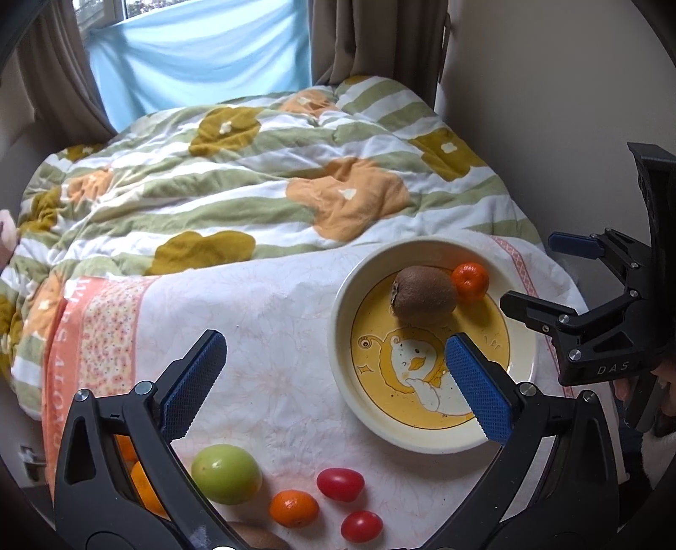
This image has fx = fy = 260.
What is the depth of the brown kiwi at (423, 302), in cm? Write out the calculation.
Physical size ≈ 4.9 cm
Edge pixels: (423, 266), (423, 324)
Size in pixels = 324 − 266 = 58 px
Depth = focal length × physical size ÷ size in pixels = 260 × 4.9 ÷ 58 = 22.0 cm
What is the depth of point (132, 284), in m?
0.261
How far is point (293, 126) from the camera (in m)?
0.648
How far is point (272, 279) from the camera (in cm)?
26.0
